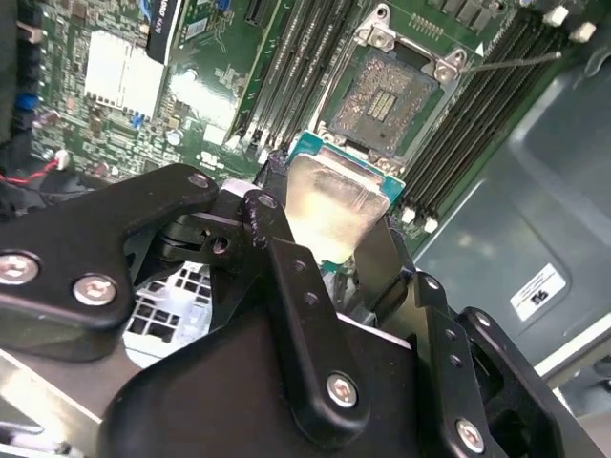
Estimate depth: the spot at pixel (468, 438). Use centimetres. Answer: I'd estimate 7 centimetres.
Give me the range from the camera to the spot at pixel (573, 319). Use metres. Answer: The camera is 0.17 metres from the spot at pixel (573, 319).
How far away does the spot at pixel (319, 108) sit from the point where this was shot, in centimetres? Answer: About 25 centimetres from the camera.
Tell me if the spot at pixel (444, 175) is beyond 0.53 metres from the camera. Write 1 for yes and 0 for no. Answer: 0
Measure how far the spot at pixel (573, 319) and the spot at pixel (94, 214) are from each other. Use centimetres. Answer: About 19 centimetres apart.
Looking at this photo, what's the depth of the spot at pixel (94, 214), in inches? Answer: I'd estimate 3 inches.
